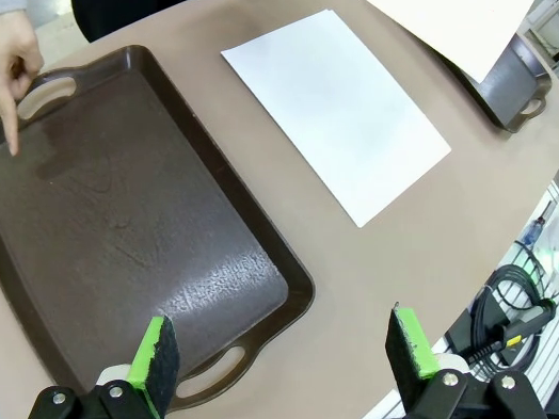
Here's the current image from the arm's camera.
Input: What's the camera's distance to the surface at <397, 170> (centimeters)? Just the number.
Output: 51.0
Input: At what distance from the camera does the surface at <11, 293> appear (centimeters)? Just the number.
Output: 32.5
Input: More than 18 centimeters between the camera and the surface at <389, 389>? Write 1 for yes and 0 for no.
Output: 1
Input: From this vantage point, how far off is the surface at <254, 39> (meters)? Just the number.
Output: 0.515
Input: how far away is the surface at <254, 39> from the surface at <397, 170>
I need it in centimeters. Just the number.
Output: 27.2
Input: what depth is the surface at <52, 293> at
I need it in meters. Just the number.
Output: 0.354
